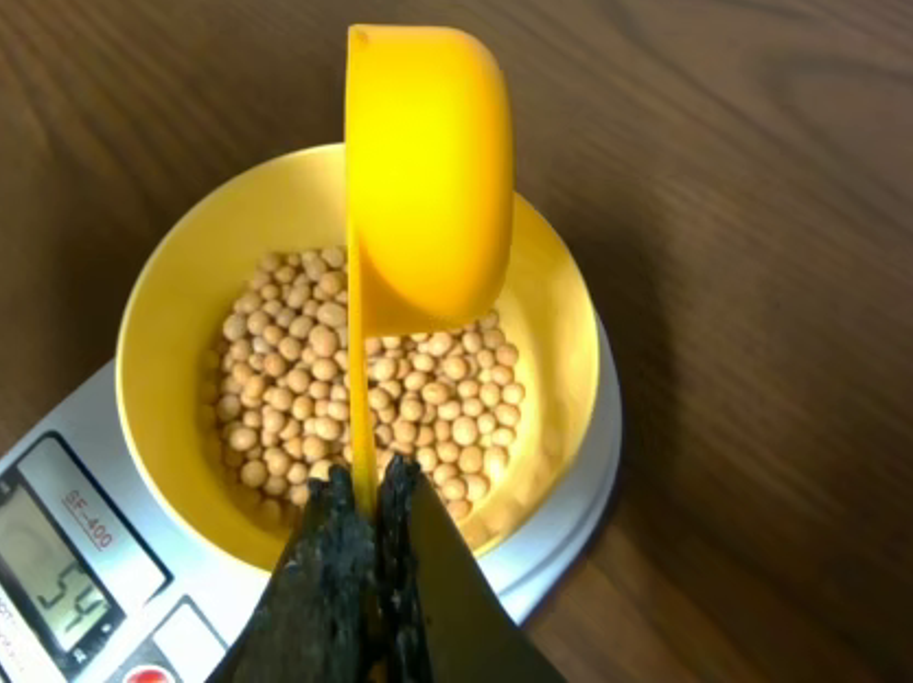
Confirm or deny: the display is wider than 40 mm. No.
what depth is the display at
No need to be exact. ~215 mm.
